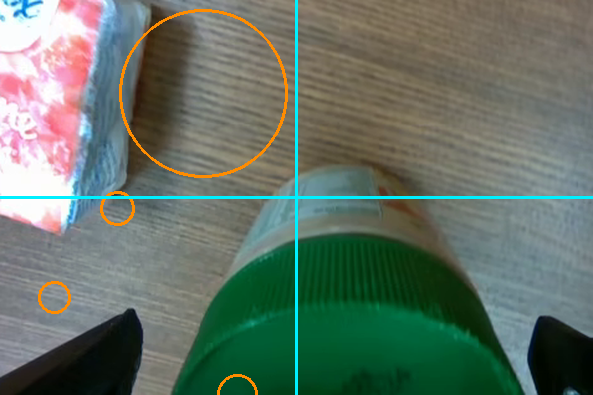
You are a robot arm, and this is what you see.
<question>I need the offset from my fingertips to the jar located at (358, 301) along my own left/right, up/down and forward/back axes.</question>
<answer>right by 0.4 cm, up by 2.7 cm, back by 1.9 cm</answer>
